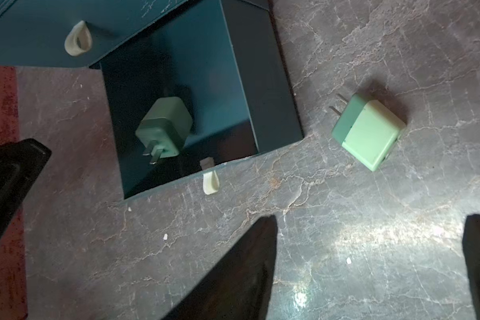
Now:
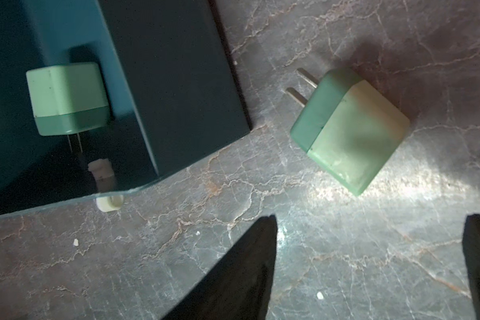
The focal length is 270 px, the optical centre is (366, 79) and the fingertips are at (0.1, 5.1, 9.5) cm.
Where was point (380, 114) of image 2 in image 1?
[387, 118]
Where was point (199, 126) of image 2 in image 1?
[277, 129]
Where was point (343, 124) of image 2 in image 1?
[364, 124]
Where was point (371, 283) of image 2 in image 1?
[385, 246]
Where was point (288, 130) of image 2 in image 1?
[329, 134]
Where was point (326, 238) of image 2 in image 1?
[353, 213]
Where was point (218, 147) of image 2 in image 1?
[284, 145]
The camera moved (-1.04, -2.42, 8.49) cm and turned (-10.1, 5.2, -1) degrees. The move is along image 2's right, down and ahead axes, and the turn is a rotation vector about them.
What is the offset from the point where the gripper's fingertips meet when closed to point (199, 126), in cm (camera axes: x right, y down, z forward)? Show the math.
Same point in image 1: (277, 129)
Lens distortion: small
Without the rotation = (277, 129) rotated by (10.1, -5.2, 1) degrees = (250, 80)
Disparity in x = 250 − 199 = 51 px
Pixels from centre = 250 − 366 = -116 px
Depth = (focal length × move right − pixels from centre × move ahead) / disparity = (270 × (-1.04) − (-116) × 8.49) / 51 = (-280.8 − (-984.84)) / 51 = 704.04 / 51 = 13.8 cm
Right of the camera ≈ -8.5 cm
Down from the camera ≈ 2.2 cm
Offset = (right, down, depth) − fingertips = (-8.5, 2.2, 13.8) − (0.1, 5.1, 9.5) = (-8.6, -2.9, 4.3) cm
Between the fingers? no
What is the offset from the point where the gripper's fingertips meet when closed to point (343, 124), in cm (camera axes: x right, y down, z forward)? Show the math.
Same point in image 1: (364, 124)
Lens distortion: small
Without the rotation = (364, 124) rotated by (10.1, -5.2, 1) degrees = (339, 76)
Disparity in y = 76 − 124 = -48 px
Pixels from centre = 76 − 79 = -3 px
Depth = (focal length × move down − pixels from centre × move ahead) / disparity = (270 × (-2.42) − (-3) × 8.49) / (-48) = (-653.4 − (-25.47)) / (-48) = -627.93 / (-48) = 13.1 cm
Right of the camera ≈ -1.1 cm
Down from the camera ≈ 2.0 cm
Offset = (right, down, depth) − fingertips = (-1.1, 2.0, 13.1) − (0.1, 5.1, 9.5) = (-1.2, -3.1, 3.6) cm
Between the fingers? no
